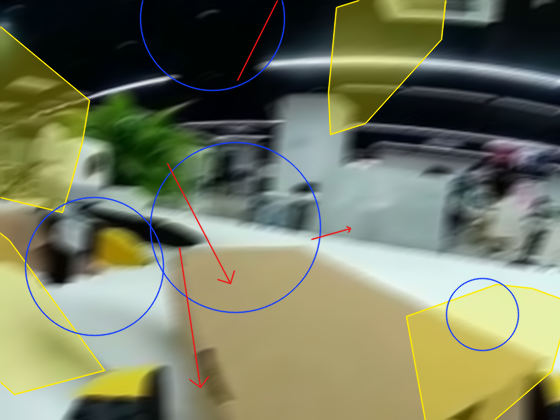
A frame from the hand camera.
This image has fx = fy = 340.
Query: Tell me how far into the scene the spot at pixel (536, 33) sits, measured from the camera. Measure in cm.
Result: From where the picture was taken, the spot at pixel (536, 33) is about 207 cm away.
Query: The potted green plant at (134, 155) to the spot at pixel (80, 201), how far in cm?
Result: distance from the potted green plant at (134, 155) to the spot at pixel (80, 201) is roughly 39 cm
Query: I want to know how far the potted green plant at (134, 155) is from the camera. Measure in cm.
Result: Relative to the camera, the potted green plant at (134, 155) sits at a depth of 66 cm.
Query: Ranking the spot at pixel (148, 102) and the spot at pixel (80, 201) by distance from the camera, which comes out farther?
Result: As for the spot at pixel (148, 102) and the spot at pixel (80, 201), the farther away is the spot at pixel (148, 102).
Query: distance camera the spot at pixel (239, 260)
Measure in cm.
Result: The distance from the camera to the spot at pixel (239, 260) is 32 cm.
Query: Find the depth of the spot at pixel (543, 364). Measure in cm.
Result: The estimated depth of the spot at pixel (543, 364) from the camera is 12 cm.
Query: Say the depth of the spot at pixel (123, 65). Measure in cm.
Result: The distance from the camera to the spot at pixel (123, 65) comes out to 431 cm.
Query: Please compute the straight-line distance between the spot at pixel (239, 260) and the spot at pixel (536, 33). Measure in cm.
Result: Going straight from the spot at pixel (239, 260) to the spot at pixel (536, 33) covers 338 cm.
